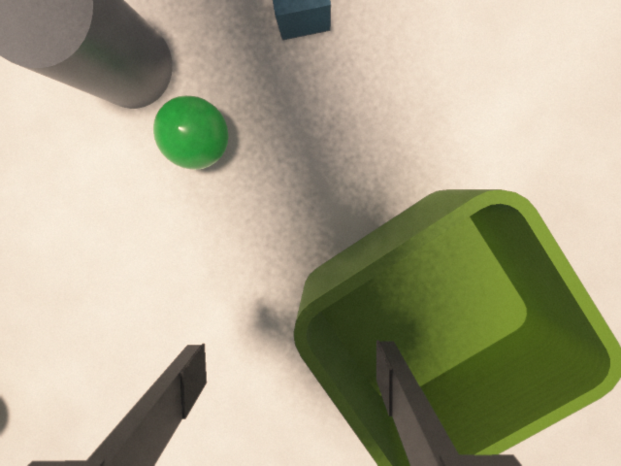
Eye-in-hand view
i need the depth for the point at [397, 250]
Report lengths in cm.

roughly 14.9 cm

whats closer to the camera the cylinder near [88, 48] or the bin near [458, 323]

the cylinder

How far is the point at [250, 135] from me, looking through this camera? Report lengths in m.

roughly 0.212 m

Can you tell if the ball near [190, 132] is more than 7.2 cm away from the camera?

yes

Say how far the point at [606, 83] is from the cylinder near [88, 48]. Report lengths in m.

roughly 0.269 m

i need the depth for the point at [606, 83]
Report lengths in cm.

roughly 19.9 cm

